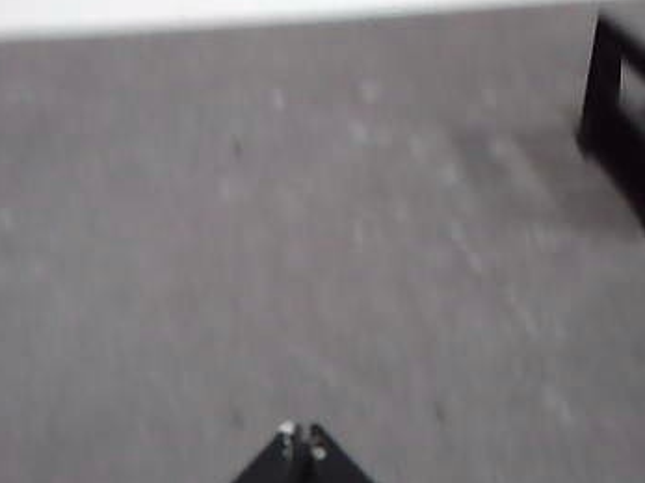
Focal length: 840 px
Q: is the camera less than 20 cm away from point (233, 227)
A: no
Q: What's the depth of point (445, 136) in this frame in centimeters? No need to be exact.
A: about 51 cm
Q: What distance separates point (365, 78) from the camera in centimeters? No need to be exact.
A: about 60 cm
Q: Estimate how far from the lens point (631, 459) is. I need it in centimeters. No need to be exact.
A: about 28 cm
